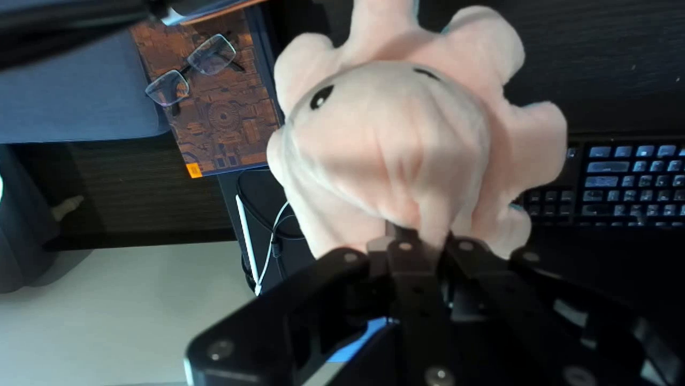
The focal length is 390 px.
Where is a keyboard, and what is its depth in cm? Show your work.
Pixel: (617, 188)
Edges: (600, 141), (600, 225)
Apparent span = 225 - 141 = 84 px
Real span ≈ 10.8 cm
Depth = focal length × real span / apparent span = 390 × 10.8 / 84 = 50.1 cm
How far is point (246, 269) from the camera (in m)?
0.64
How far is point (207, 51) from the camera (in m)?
0.44
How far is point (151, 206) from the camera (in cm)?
141.9
